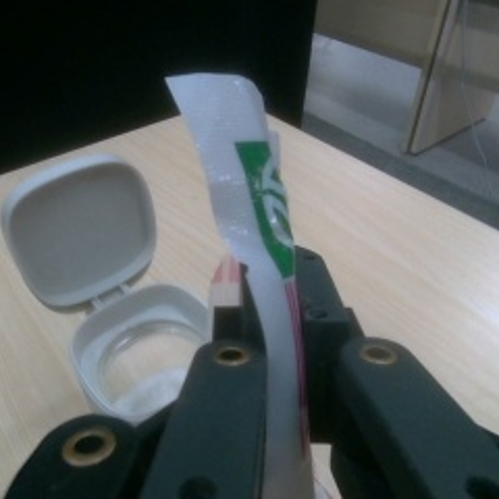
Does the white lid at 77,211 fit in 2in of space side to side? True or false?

False.

